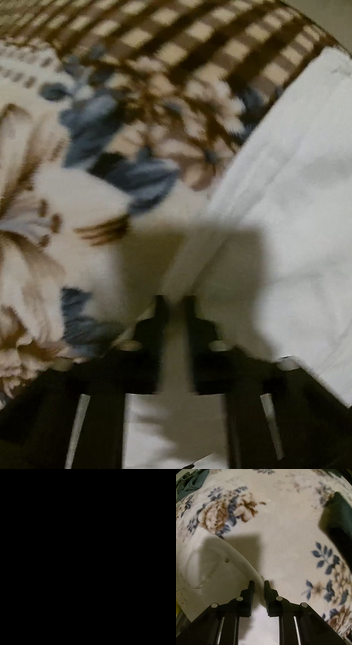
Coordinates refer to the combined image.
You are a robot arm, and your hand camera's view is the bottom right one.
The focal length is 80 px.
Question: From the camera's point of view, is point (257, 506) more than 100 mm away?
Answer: Yes.

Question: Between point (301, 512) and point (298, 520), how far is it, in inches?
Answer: 1.1 in.

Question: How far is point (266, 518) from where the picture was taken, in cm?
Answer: 17.8 cm.

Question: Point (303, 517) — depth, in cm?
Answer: 17.6 cm.

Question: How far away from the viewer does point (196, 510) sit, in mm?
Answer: 209 mm.

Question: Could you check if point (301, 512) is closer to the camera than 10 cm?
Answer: No.

